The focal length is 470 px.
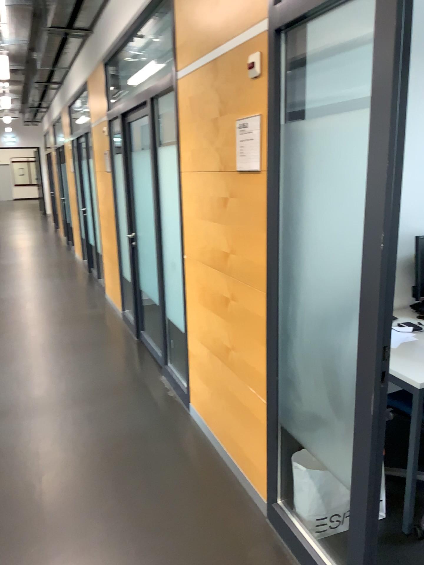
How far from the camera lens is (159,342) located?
12.5 feet

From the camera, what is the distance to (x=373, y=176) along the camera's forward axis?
124cm

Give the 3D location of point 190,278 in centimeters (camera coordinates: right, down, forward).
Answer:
(-12, 1, 261)

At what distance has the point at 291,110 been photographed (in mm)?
1832

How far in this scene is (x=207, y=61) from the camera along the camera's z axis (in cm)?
219

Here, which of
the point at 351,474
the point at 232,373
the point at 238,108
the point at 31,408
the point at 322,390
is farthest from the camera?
the point at 31,408

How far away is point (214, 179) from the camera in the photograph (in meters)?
2.31

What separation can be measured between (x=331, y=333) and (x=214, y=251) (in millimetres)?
978

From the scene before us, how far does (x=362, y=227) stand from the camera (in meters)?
1.30

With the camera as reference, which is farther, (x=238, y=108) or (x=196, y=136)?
(x=196, y=136)

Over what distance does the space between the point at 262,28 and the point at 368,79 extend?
668 millimetres

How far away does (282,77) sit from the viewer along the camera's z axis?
5.72 ft

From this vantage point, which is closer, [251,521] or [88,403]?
[251,521]

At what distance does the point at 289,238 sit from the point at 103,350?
2799 millimetres

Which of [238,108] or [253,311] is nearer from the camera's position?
[238,108]

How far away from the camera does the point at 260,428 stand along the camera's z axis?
2.22 meters

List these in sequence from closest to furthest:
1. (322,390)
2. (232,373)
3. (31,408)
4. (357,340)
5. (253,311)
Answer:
(357,340) < (322,390) < (253,311) < (232,373) < (31,408)

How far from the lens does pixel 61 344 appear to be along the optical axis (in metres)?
4.35

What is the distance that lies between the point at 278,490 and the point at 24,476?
1.36 metres

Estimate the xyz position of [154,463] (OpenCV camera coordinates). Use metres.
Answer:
(-0.31, 1.04, 2.59)

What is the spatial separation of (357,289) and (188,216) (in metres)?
1.31

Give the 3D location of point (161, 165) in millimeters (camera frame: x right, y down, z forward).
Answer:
(-301, -668, 2828)

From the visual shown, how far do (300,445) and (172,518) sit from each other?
0.71m
